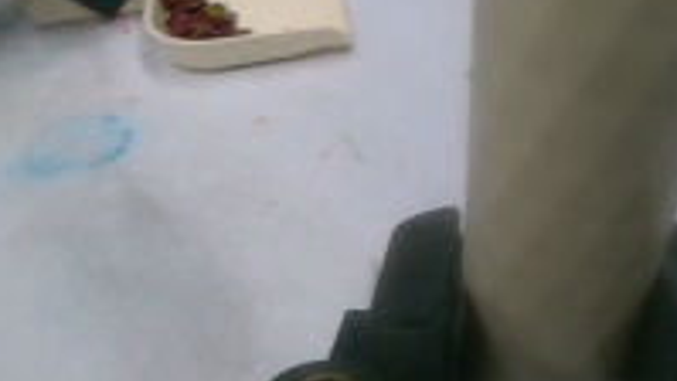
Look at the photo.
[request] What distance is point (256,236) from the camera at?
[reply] 31.7 centimetres
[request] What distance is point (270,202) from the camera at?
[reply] 33.1 centimetres
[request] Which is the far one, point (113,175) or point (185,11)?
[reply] point (185,11)
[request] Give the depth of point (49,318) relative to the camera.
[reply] 30.3 centimetres
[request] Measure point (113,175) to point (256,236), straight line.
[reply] 8.3 centimetres
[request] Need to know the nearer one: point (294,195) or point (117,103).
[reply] point (294,195)
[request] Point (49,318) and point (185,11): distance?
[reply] 20.6 centimetres
